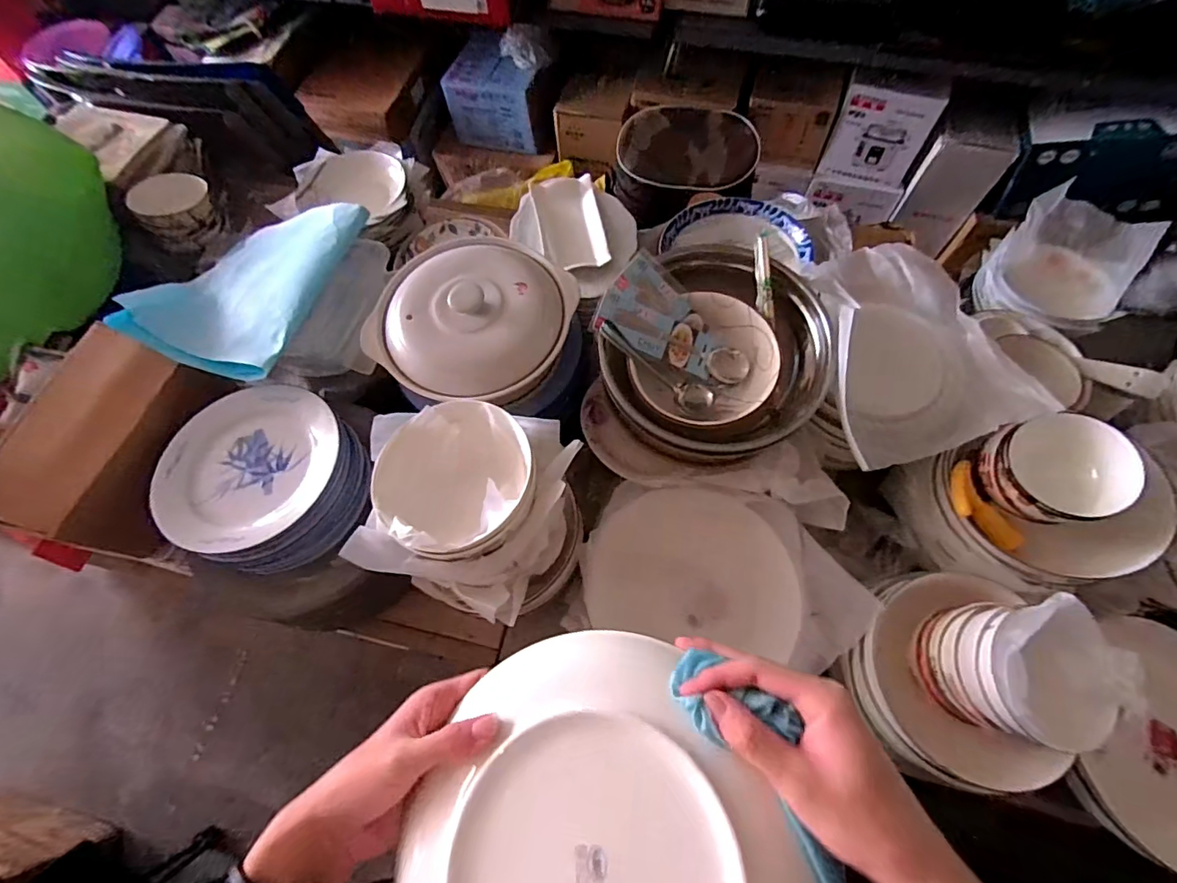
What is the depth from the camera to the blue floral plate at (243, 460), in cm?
54.2
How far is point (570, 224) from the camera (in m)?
0.783
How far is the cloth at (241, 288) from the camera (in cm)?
62.4
